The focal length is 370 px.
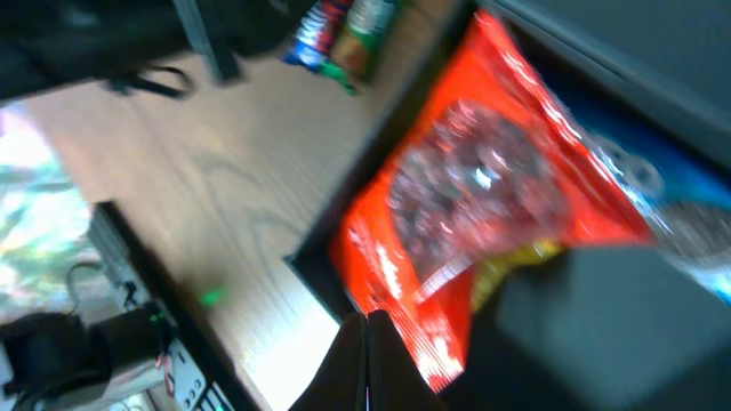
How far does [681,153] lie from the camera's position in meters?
0.156

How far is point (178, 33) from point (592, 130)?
0.586ft

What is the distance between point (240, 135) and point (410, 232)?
23.8 centimetres

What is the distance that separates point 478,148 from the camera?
0.559 ft

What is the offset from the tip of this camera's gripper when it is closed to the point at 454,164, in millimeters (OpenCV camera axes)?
(44, -53, 82)

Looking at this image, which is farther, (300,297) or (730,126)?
(300,297)

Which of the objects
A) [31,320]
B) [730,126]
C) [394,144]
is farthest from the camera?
[31,320]

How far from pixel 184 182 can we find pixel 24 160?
925 millimetres

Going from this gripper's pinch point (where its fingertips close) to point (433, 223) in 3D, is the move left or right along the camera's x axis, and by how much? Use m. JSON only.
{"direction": "right", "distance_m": 0.036}

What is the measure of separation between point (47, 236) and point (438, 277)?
4.835ft

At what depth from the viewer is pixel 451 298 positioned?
0.195 metres

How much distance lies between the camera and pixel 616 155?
0.160 m

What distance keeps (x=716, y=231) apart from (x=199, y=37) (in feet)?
0.714

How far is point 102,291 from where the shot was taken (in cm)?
47.4

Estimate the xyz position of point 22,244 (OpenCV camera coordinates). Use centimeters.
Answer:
(-107.3, 13.0, 115.8)

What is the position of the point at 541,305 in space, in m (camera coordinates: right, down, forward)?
(0.113, 0.064, 0.232)

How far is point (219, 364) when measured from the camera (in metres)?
0.415

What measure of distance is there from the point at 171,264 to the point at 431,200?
388 mm

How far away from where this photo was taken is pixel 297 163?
32.8 cm

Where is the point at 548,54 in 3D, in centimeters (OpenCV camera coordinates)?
(8.4, -6.7, 16.6)

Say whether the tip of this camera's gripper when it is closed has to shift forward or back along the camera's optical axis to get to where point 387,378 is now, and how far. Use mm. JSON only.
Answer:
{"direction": "back", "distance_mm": 34}

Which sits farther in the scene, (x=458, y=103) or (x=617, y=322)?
(x=617, y=322)

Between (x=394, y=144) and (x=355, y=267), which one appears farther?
(x=355, y=267)

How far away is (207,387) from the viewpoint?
0.396 metres

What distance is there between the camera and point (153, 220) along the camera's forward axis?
1.534ft

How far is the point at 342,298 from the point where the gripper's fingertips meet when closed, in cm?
13.9

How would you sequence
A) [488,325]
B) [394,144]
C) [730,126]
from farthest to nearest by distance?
[488,325] → [394,144] → [730,126]
